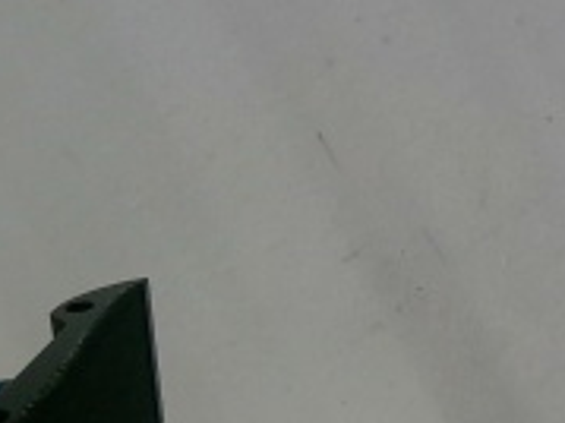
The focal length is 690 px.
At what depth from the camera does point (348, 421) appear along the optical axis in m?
0.249

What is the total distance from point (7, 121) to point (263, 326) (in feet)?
0.403

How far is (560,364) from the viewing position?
24.3 centimetres

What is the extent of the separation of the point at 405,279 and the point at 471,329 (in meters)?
0.031

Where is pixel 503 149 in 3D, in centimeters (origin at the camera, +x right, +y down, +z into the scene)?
(8.2, -2.3, 25.0)

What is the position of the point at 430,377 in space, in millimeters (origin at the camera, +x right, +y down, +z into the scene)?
(55, 62, 247)

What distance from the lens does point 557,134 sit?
0.248 m

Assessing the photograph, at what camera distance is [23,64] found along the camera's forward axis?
272 mm

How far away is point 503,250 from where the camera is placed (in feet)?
0.813

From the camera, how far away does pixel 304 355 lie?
25.3cm

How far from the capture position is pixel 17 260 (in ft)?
0.875

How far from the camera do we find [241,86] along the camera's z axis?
10.32 inches

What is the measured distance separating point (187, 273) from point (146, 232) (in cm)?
2.2

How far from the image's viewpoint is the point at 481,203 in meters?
0.250

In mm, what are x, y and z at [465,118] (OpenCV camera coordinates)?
(68, -34, 252)

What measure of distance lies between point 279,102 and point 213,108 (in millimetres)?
25

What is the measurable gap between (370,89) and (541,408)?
0.135 meters

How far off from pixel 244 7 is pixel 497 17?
0.306 feet
